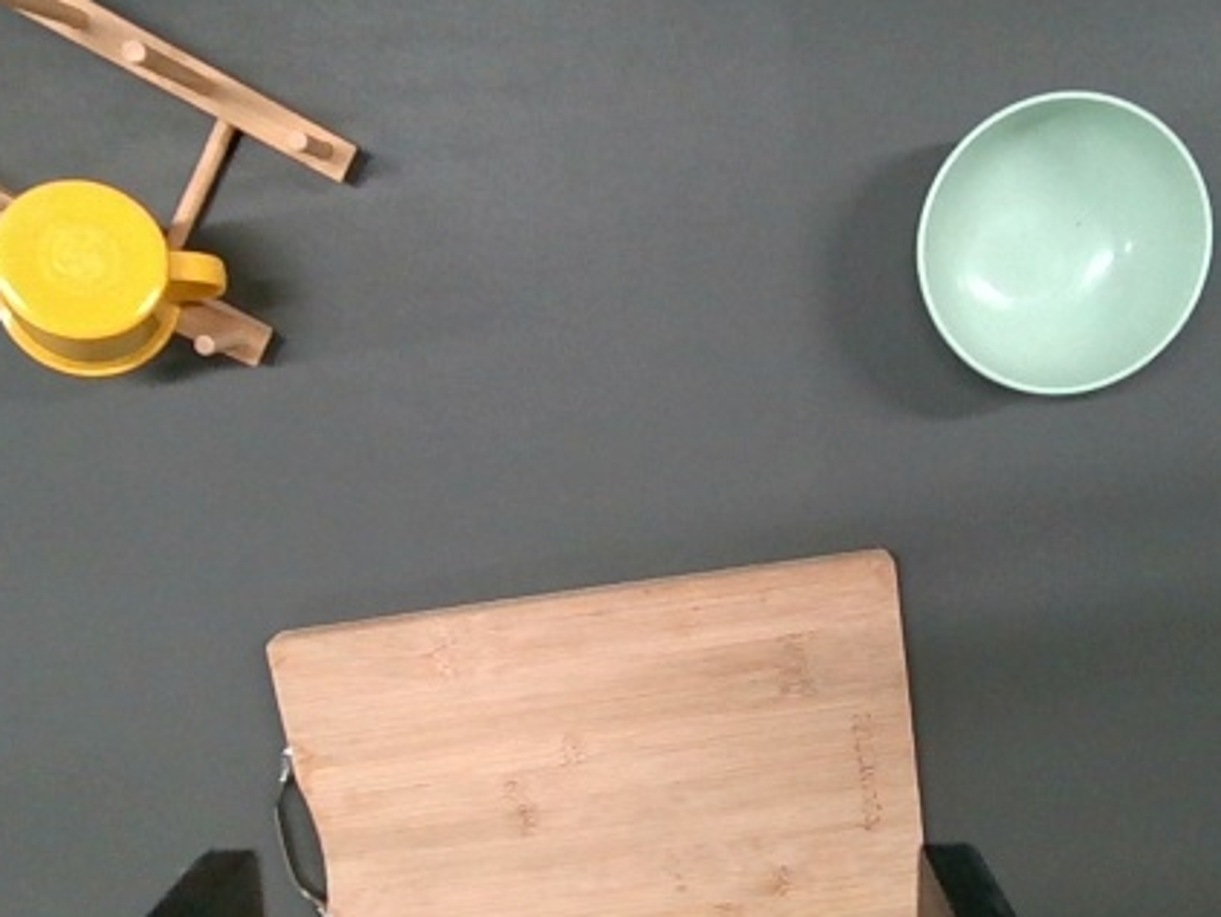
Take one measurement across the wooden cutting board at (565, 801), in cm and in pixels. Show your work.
Actual size ≈ 32.6 cm
Opposite edges: (320, 835), (913, 754)
Size in the image = √((913 − 320)² + (835 − 754)²) = 599 px
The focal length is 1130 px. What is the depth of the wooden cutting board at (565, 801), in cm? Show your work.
Distance from the camera = focal length × actual size / size in the image = 1130 × 32.6 / 599 = 61.5 cm
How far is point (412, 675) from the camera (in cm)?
59.3
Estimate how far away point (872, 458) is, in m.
0.584
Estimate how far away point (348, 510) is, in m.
0.588
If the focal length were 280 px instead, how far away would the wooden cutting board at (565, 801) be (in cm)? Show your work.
Distance from the camera = focal length × actual size / size in the image = 280 × 32.6 / 599 = 15.2 cm
